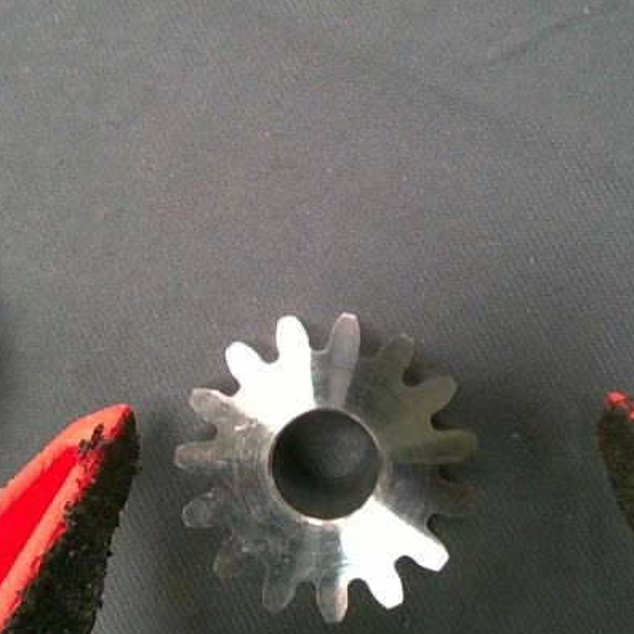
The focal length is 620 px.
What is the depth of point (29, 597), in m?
0.065
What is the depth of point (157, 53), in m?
0.115
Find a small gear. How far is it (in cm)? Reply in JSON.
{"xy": [306, 541], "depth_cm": 8.8}
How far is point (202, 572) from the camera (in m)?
0.106
